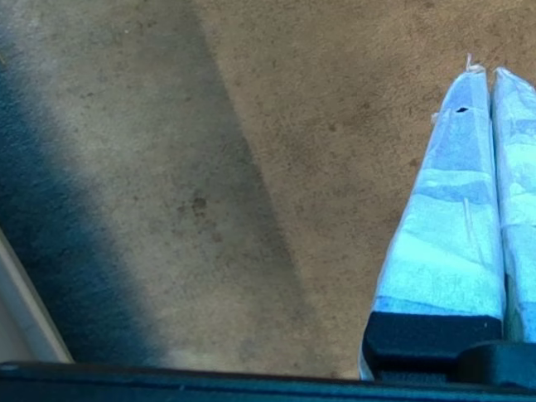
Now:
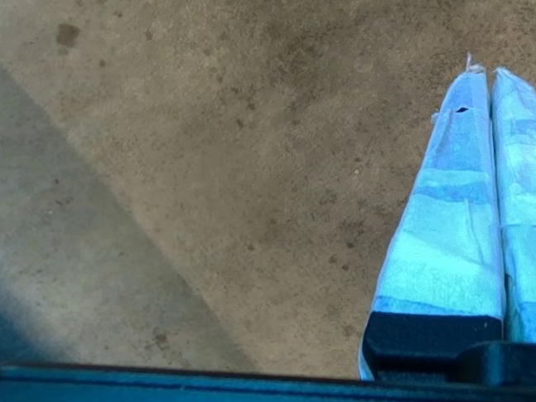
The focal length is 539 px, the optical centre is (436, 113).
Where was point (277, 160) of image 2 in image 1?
[394, 40]
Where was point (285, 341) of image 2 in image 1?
[333, 237]
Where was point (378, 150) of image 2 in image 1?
[502, 58]
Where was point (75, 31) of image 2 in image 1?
out of view
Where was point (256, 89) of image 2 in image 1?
out of view
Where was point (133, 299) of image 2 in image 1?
[184, 152]
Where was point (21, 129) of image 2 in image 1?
out of view
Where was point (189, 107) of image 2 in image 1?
out of view
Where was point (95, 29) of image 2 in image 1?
out of view
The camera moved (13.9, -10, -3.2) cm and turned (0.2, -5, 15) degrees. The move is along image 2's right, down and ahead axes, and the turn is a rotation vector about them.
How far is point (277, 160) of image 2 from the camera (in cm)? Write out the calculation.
Same point in image 1: (394, 40)
Lens distortion: small
Corrected for the turn = (394, 40) rotated by (-0.2, 5, -15) degrees = (423, 49)
Shift in x = 423 - 277 = 146 px
Pixels from centre = 423 - 436 = -13 px
Depth = (focal length × move right - pixels from centre × move ahead) / shift = (539 × 13.9 - (-13) × (-3.2)) / 146 = (7492.1 - 41.6) / 146 = 7450.5 / 146 = 51.0 cm
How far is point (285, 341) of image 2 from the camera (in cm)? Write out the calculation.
Same point in image 1: (333, 237)
Lens distortion: small
Corrected for the turn = (333, 237) rotated by (-0.2, 5, -15) degrees = (416, 254)
Shift in x = 416 - 285 = 131 px
Pixels from centre = 416 - 436 = -20 px
Depth = (focal length × move right - pixels from centre × move ahead) / shift = (539 × 13.9 - (-20) × (-3.2)) / 131 = (7492.1 - 64) / 131 = 7428.1 / 131 = 56.7 cm
